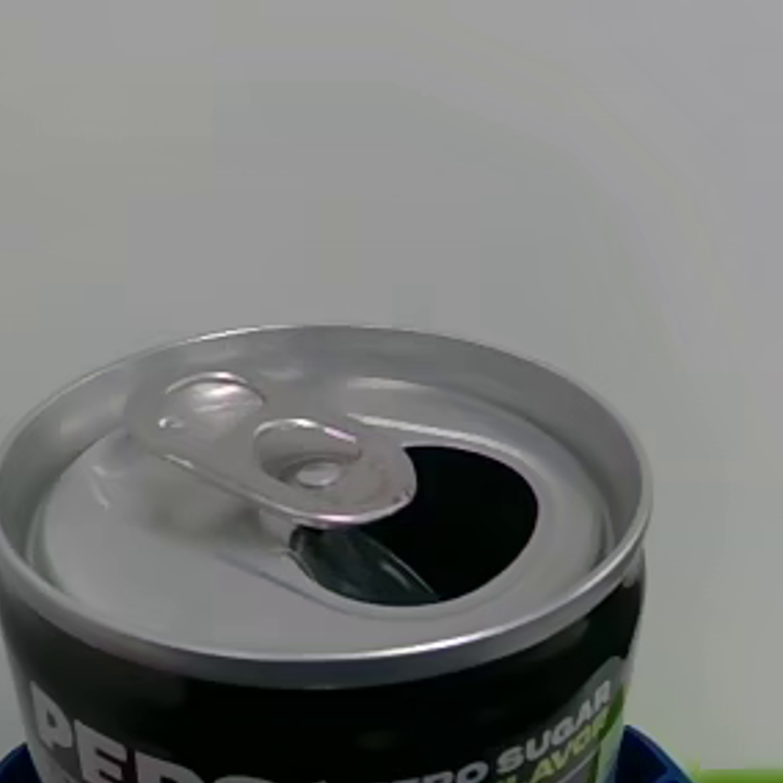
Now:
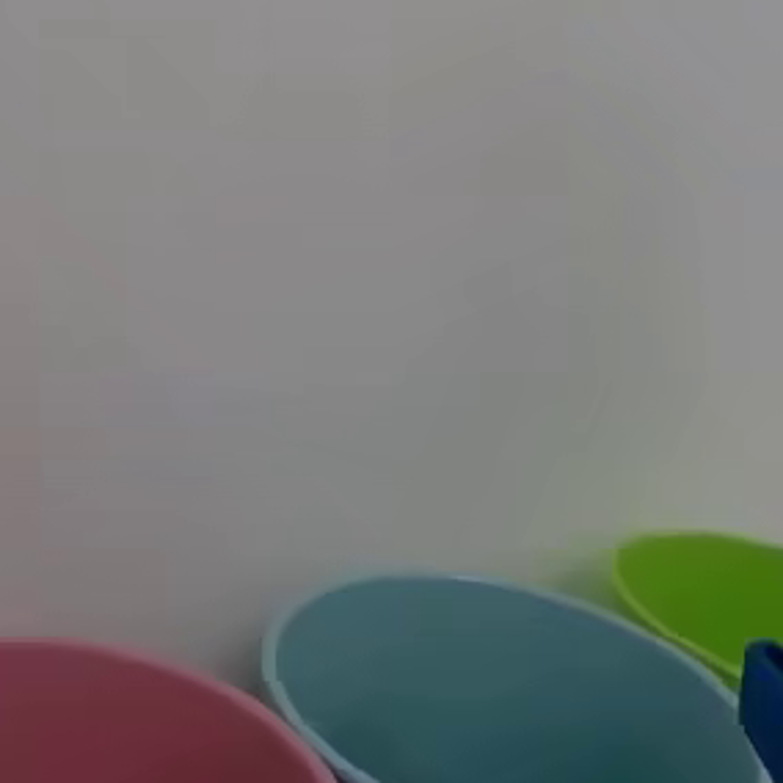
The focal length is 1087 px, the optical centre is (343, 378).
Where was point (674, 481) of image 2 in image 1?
[673, 711]
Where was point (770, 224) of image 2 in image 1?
[776, 322]
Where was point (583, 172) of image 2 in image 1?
[457, 319]
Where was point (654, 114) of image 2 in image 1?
[569, 200]
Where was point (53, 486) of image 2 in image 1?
out of view
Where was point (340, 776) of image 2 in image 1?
out of view
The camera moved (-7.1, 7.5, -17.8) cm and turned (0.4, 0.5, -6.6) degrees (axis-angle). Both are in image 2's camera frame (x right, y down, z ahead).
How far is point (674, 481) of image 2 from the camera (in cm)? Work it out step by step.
In image 1: (673, 711)
Lens distortion: small
Without the rotation = (673, 711) rotated by (-0.4, -0.5, 6.6) degrees = (623, 754)
Shift in y = 754 - 481 = 273 px
Pixels from centre = 754 - 378 = 376 px
Depth = (focal length * move down - pixels from centre * move ahead) / shift = (1087 * 7.5 - 376 * (-17.8)) / 273 = (8152.5 - (-6692.8)) / 273 = 14845.3 / 273 = 54.4 cm
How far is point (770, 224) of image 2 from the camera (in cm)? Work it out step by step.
In image 1: (776, 322)
Lens distortion: small
Without the rotation = (776, 322) rotated by (-0.4, -0.5, 6.6) degrees = (768, 379)
Shift in y = 379 - 224 = 155 px
Pixels from centre = 379 - 378 = 1 px
Depth = (focal length * move down - pixels from centre * move ahead) / shift = (1087 * 7.5 - 1 * (-17.8)) / 155 = (8152.5 - (-17.8)) / 155 = 8170.3 / 155 = 52.7 cm
